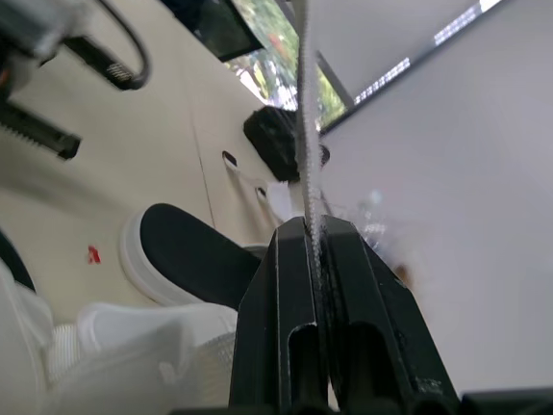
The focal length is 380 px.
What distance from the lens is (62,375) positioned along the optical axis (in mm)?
160

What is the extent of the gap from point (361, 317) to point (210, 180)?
392 mm

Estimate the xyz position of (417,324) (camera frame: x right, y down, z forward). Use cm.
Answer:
(2.3, 2.0, 6.2)

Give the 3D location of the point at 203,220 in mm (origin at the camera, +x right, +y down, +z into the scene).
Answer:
(-74, 13, 380)

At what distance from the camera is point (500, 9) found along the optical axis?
81.1cm

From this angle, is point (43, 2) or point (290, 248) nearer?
point (290, 248)

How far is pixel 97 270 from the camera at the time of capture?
239mm

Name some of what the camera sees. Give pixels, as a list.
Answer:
- thin white strap (306, 116)

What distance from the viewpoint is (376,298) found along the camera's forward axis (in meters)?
0.064

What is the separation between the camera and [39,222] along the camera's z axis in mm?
224

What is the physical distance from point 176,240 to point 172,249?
0.038 feet

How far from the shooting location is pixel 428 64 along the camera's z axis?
2.850 feet

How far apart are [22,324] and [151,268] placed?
92mm

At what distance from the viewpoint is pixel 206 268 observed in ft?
0.967

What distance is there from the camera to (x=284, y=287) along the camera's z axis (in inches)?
2.67

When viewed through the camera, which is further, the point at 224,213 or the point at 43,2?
the point at 224,213

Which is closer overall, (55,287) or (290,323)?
(290,323)

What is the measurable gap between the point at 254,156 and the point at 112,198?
33.6cm
